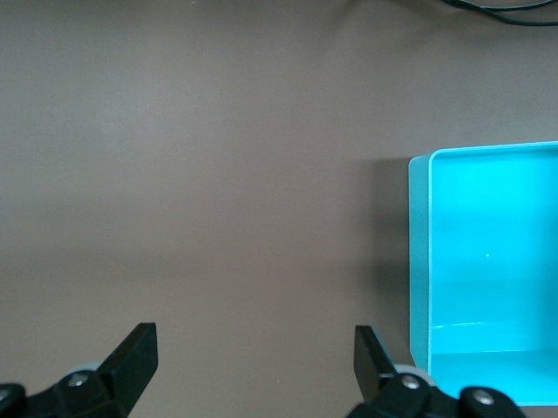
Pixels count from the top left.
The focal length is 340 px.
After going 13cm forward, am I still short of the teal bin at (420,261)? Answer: Yes
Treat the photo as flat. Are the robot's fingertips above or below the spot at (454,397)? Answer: Above
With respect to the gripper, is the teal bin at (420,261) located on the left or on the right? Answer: Right
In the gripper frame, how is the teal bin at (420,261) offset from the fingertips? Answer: Right by 19.2cm, down by 3.7cm, forward by 26.1cm
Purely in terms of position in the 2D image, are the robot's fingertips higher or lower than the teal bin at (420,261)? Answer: Lower
